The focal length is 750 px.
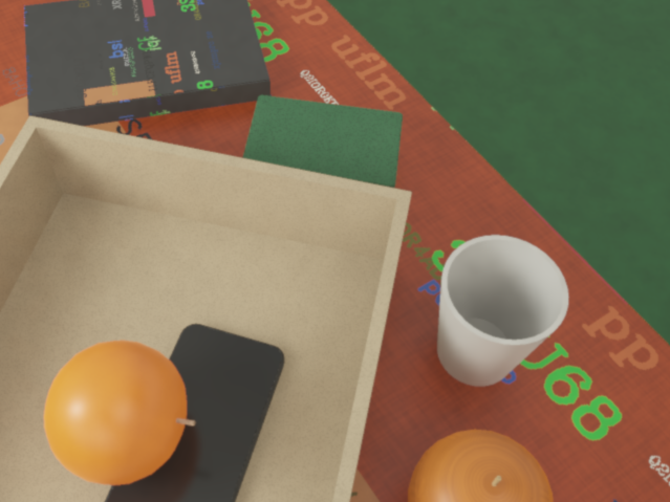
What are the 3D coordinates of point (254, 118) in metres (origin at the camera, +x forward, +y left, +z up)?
(0.556, 0.060, 0.098)

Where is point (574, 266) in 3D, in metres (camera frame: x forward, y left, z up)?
(0.546, -0.173, -0.011)

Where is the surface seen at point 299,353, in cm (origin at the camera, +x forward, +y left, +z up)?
(49.4, 2.3, -6.8)

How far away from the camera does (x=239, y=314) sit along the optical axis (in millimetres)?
507

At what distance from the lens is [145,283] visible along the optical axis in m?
0.52

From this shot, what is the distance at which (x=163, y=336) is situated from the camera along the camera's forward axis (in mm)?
495

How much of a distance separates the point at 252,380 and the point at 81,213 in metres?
0.19

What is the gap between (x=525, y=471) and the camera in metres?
0.39

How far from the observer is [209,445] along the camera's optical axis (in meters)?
0.45

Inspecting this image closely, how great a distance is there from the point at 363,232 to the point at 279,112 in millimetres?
118

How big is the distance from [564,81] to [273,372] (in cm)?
138.0

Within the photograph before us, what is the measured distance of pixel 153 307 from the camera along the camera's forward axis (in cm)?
50.7

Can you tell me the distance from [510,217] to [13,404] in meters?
0.37

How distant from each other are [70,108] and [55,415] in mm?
281

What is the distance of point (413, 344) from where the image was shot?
505mm

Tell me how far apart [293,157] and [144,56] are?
6.85 inches

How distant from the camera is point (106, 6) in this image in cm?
64.3

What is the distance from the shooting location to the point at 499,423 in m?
0.48
